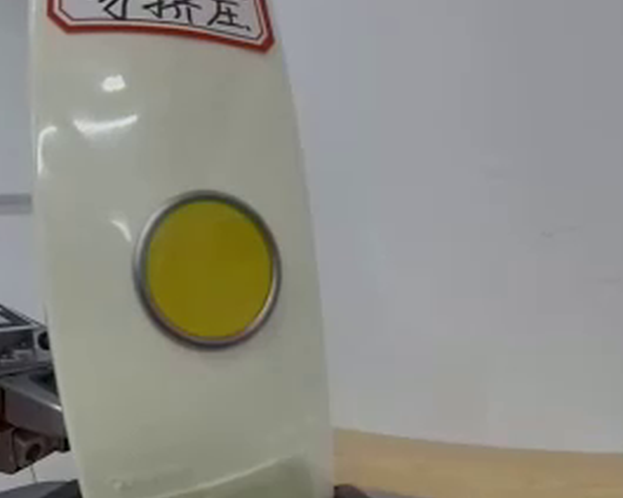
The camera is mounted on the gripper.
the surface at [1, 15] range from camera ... 864mm
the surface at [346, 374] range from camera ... 625mm
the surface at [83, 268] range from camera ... 54mm
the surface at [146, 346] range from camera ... 58mm
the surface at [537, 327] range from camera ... 467mm
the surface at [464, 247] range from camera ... 518mm
